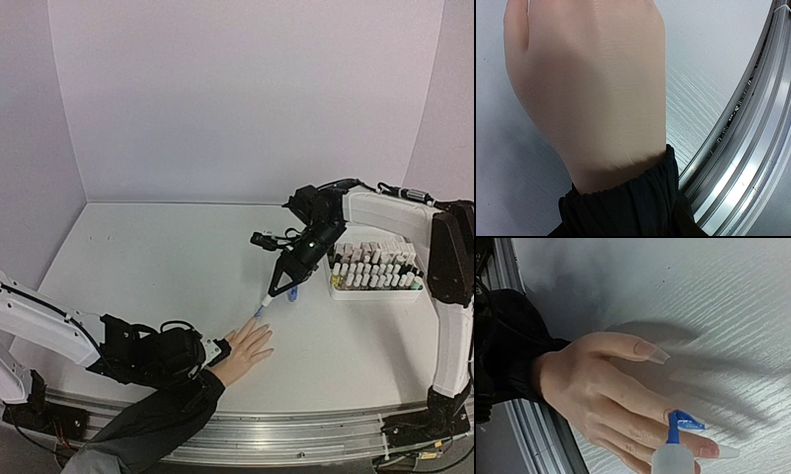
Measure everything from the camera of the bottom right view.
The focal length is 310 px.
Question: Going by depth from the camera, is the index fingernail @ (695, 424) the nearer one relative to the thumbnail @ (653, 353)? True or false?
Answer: True.

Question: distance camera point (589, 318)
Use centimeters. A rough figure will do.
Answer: 29 centimeters.

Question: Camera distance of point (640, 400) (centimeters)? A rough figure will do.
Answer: 19 centimeters.

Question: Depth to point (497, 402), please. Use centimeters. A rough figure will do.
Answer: 28 centimeters.

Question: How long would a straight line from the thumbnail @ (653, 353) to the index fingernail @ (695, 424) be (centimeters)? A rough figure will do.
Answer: 6 centimeters.

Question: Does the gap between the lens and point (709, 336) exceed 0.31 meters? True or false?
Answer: False.

